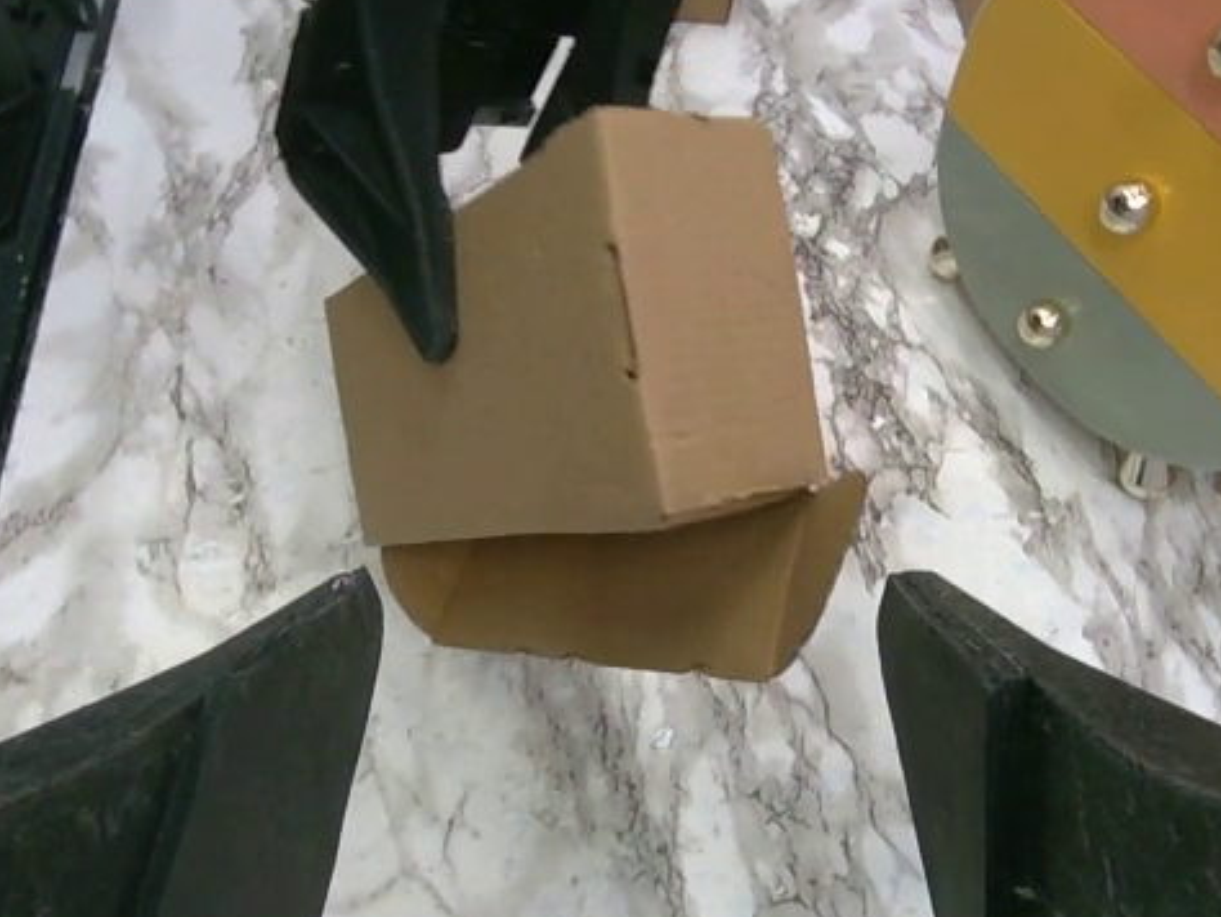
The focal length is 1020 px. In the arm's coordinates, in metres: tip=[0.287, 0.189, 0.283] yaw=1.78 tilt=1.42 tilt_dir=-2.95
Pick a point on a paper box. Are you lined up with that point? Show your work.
Paper box: pixel (604, 488)
Spot straight below the gripper: (551, 883)
Offset right in the picture ≈ 0.002 m
Offset up in the picture ≈ 0.056 m
Picture right, in the arm's axes = (cos(yaw), sin(yaw)) = (cos(1.78), sin(1.78)) = (-0.208, 0.978)
Picture up, in the arm's axes = (-sin(yaw), cos(yaw)) = (-0.978, -0.208)
Move = offset right × picture right + offset up × picture up = 0.002 × (-0.208, 0.978) + 0.056 × (-0.978, -0.208) = (-0.055, -0.010) m
Goal = tip + move = (0.287, 0.189) + (-0.055, -0.010) = (0.232, 0.179) m
Length of the move = √((-0.055)² + (-0.010)²) = 0.056 m
Lined up (within 0.02 m)? 0.056 ≥ 0.02, so no
